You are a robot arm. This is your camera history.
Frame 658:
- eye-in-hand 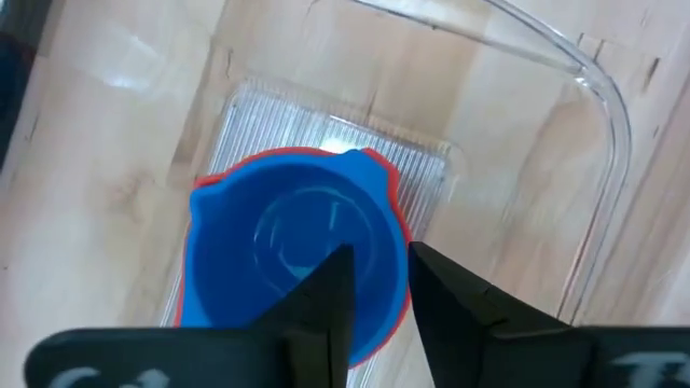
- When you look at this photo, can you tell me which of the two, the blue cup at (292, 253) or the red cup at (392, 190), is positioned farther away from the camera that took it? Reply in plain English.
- Farther: the blue cup
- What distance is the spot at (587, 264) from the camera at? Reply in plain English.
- Looks like 17.2 centimeters.
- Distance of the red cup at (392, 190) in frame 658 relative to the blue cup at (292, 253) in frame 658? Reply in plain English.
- I get 6.7 centimeters.
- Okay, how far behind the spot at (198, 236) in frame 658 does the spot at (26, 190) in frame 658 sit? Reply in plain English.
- Roughly 7.6 centimeters farther from the camera.
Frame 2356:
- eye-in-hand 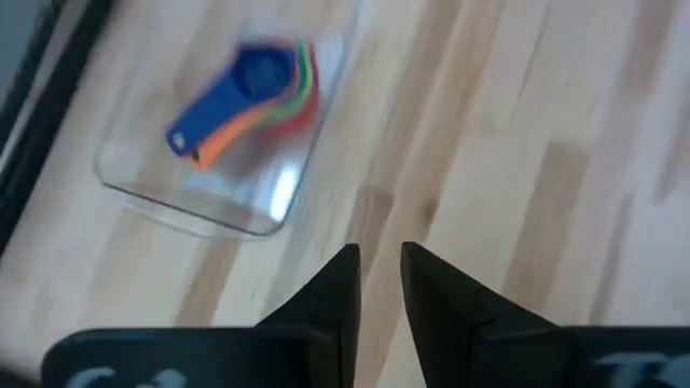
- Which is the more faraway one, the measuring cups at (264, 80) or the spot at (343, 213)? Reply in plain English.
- The spot at (343, 213), by depth.
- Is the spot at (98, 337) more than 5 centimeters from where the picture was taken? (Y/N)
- N
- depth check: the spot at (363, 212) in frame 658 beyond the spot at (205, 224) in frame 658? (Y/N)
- Y
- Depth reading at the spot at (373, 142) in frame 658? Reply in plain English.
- Somewhere near 18.0 centimeters.
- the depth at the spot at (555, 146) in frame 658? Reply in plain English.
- 17.1 centimeters.
